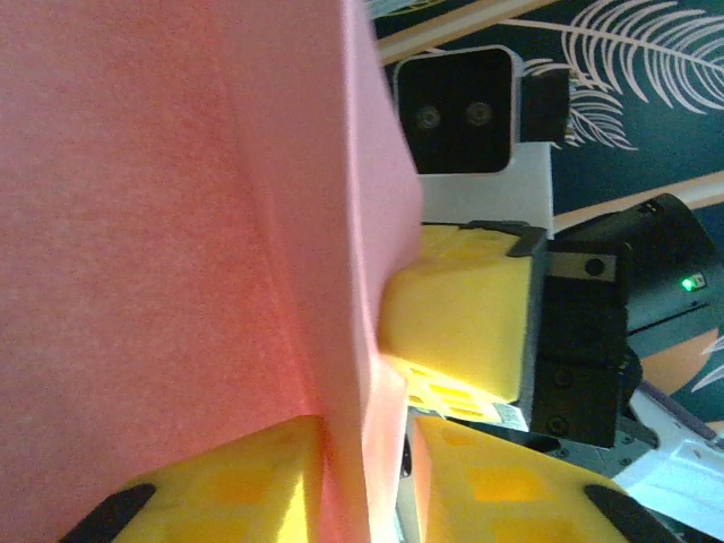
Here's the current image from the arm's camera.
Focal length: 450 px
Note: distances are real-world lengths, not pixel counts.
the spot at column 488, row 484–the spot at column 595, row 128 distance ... 71.9 centimeters
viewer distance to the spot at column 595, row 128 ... 66.0 centimeters
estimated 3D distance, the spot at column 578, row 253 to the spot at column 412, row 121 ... 7.5 centimeters
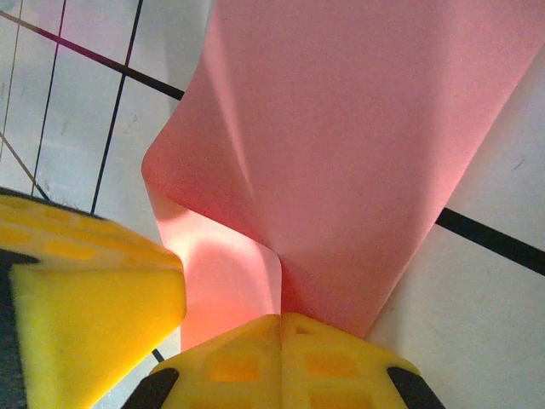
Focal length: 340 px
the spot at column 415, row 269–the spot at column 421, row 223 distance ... 1.0 centimeters
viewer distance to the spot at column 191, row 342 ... 11.9 centimeters
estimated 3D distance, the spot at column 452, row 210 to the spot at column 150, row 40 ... 14.1 centimeters
